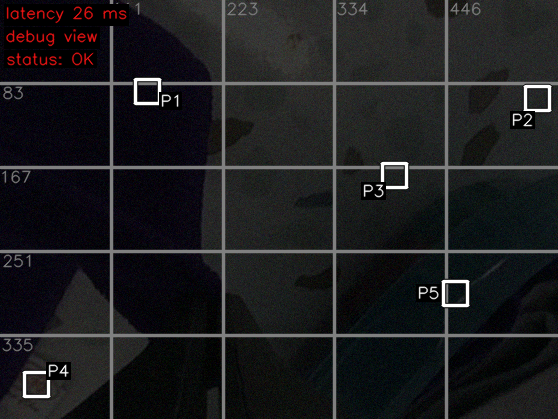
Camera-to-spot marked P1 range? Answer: around 215mm
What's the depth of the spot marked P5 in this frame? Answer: around 200mm
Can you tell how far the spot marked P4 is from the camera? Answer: around 257mm
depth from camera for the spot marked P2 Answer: around 287mm
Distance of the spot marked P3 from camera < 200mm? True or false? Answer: false
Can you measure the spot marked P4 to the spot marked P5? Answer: around 157mm
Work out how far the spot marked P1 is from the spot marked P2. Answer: around 160mm
